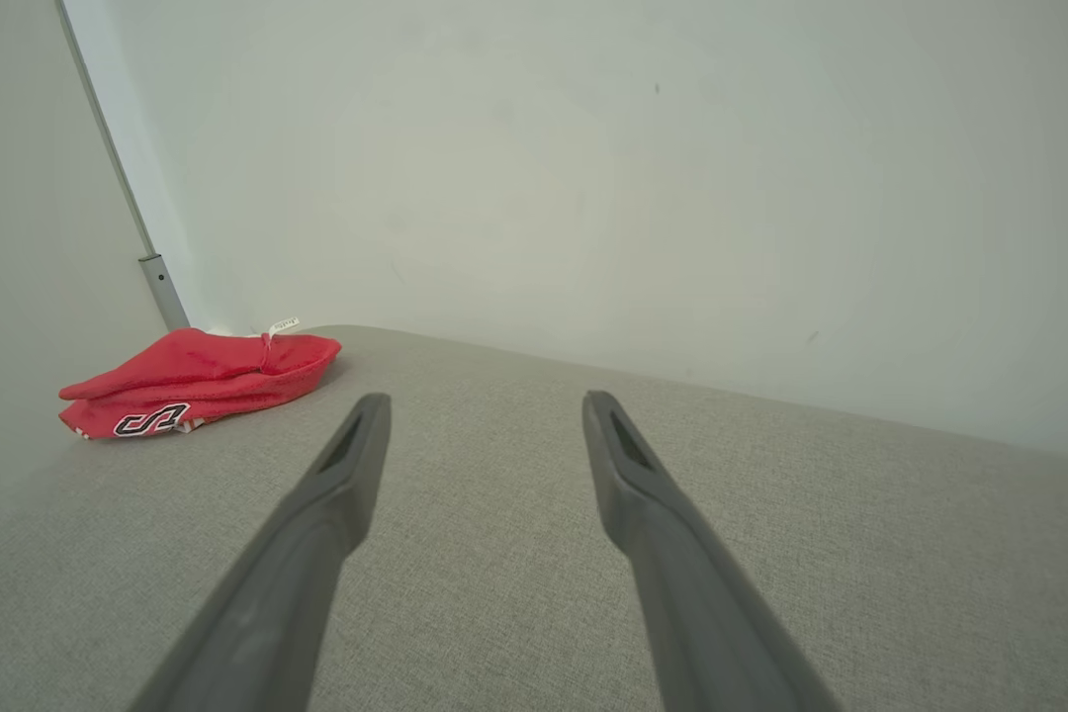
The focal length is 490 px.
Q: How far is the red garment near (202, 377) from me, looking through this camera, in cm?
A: 42.7 centimetres.
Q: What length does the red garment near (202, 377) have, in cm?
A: 25.0 centimetres.
